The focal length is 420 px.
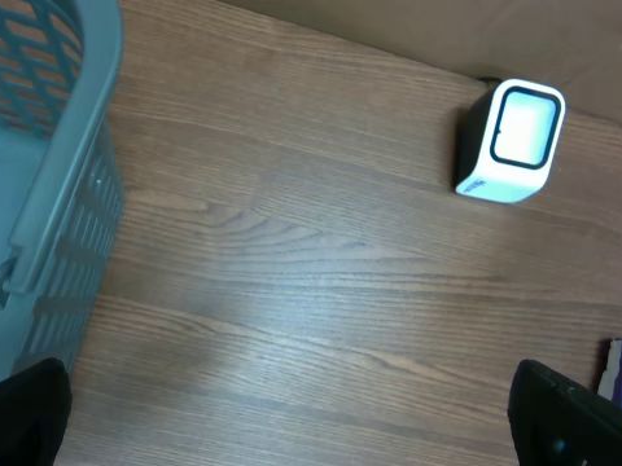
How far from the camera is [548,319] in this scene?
0.534 meters

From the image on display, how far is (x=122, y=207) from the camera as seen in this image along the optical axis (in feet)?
1.349

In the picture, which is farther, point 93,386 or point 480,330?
point 480,330

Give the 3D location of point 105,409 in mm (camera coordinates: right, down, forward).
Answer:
(-206, 177, 405)

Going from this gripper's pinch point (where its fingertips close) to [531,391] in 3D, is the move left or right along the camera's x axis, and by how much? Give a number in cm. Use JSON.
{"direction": "right", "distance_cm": 5.0}

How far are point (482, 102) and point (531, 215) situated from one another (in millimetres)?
163

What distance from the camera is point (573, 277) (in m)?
0.552

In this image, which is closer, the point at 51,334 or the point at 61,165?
the point at 61,165

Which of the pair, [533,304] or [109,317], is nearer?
[109,317]

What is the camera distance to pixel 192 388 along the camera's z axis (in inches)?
16.81

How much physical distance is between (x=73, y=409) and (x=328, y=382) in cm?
26.2

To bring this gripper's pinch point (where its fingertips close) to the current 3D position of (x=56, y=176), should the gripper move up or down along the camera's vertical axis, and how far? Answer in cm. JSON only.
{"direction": "up", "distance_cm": 5.9}

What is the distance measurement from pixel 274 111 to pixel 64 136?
344 millimetres

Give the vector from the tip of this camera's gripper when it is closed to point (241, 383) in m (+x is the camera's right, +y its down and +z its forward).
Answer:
(-0.067, 0.125, 0.344)

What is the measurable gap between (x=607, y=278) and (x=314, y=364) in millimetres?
400

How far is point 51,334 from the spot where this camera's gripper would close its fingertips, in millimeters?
252

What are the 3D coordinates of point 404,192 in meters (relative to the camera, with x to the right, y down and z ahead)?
(0.113, -0.049, 0.521)

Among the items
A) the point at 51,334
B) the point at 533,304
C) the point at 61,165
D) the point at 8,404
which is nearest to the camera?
the point at 8,404

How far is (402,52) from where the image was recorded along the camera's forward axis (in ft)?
1.798

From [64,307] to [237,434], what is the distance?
232mm

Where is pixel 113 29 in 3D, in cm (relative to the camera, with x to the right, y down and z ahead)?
(-9.4, -9.7, 19.3)

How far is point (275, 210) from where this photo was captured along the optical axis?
1.577 feet

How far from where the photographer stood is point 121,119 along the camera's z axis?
1.506 feet

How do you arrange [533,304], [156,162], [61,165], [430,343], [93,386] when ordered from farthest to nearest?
[533,304] → [430,343] → [156,162] → [93,386] → [61,165]

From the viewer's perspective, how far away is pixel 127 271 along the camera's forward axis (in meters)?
0.433

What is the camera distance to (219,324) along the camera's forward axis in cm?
44.5

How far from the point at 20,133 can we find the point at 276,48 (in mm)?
305
